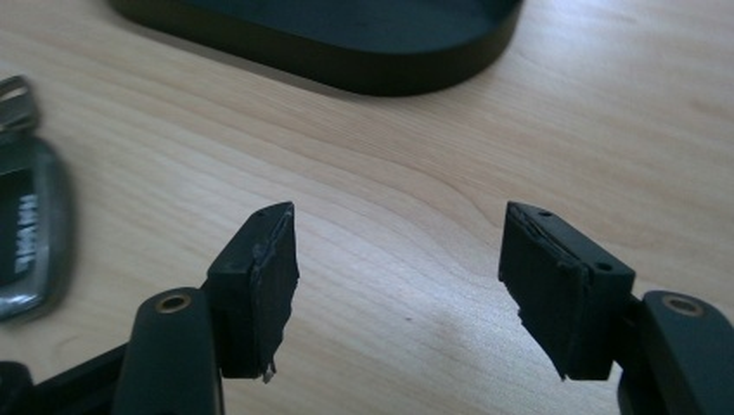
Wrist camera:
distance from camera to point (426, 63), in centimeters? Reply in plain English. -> Point (426, 63) sits 18.3 cm from the camera.
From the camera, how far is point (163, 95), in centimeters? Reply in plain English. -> Along the camera's viewing axis, point (163, 95) is 21.1 cm out.
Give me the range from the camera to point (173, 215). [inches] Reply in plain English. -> The camera is separated from point (173, 215) by 7.0 in.
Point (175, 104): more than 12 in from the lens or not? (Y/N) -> N
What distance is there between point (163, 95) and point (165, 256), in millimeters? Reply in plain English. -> The actual distance between point (163, 95) and point (165, 256) is close to 98 mm.
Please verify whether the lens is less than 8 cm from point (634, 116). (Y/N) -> N
